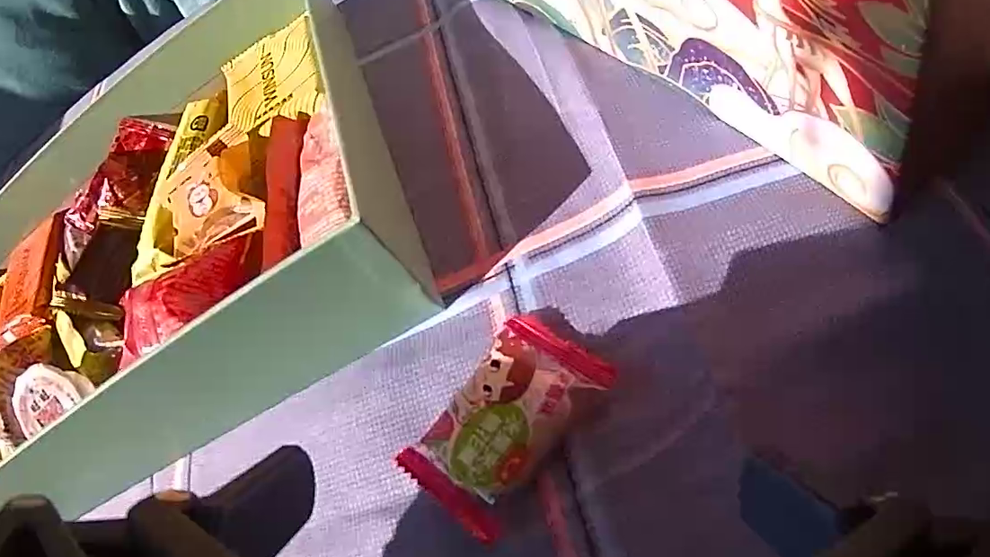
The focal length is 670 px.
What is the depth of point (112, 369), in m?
0.266
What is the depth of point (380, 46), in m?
0.345
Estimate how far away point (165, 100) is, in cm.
36.4
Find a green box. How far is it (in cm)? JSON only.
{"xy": [354, 290], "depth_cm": 21.3}
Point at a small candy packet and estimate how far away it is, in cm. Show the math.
Pixel: (539, 380)
Edge pixels: (442, 504), (565, 339)
Size in the image = sqrt((565 - 442)^2 + (504 - 339)^2) = 206 px
Real size ≈ 6.3 cm
Depth = focal length * real size / size in the image = 670 * 6.3 / 206 = 20.5 cm
